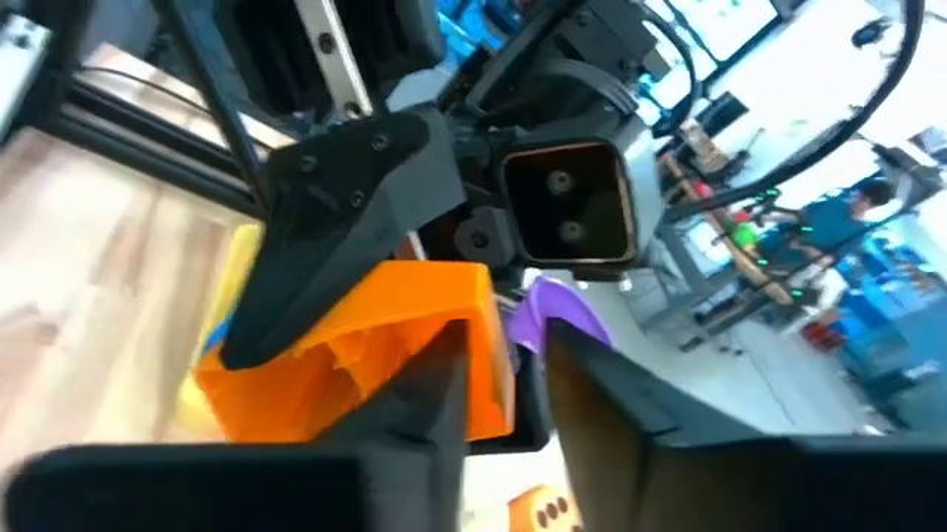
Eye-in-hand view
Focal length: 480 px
* **offset to the orange block seen at column 274, row 393, gripper frame:** Left: 6 cm, down: 1 cm, back: 0 cm.
